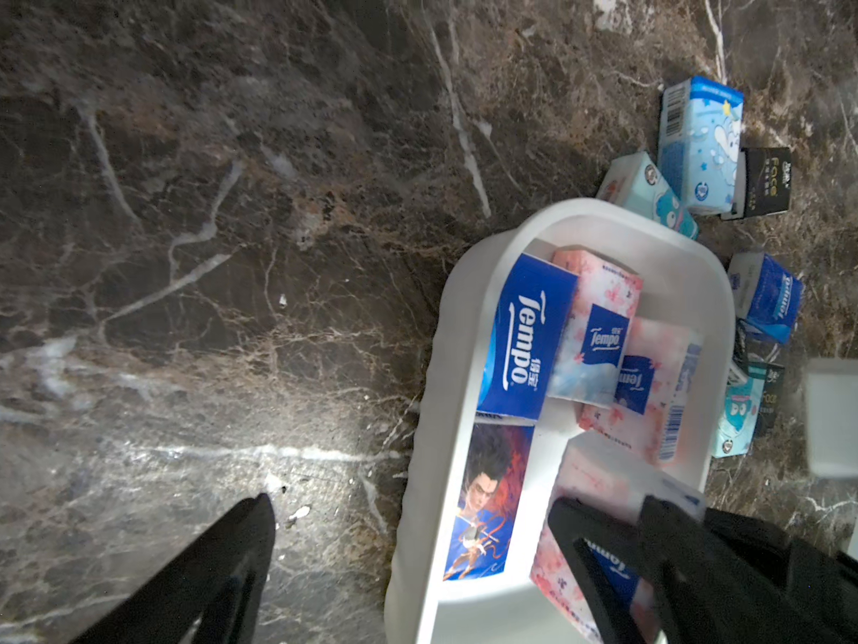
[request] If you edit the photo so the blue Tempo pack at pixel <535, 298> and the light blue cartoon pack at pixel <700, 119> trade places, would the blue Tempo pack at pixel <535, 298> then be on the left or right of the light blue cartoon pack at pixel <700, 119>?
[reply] right
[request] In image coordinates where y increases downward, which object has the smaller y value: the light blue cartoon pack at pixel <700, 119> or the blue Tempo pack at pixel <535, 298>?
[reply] the light blue cartoon pack
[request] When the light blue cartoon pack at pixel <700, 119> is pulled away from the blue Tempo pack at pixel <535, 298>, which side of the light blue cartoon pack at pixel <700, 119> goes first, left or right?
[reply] right
